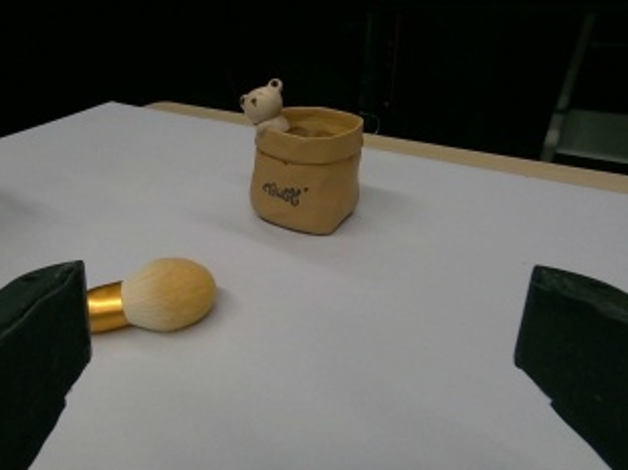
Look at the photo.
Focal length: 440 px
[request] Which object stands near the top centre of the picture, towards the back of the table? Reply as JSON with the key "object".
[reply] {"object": "tan sack-shaped pot with a bear figure"}
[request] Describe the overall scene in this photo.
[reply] A white tabletop stands against a dark background, with a tan sack-shaped pot decorated with a small bear figure towards the back. A soft brush with a gold handle lies on the left side of the table. Dark gripper fingers reach in from the left and right edges.
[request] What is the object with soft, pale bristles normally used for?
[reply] Applying makeup powder
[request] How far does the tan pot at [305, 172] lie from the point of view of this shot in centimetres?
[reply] Approx. 30.4 cm
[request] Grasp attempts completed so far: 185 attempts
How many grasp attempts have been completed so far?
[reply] 185 attempts
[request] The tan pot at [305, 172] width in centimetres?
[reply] Approx. 7.7 cm
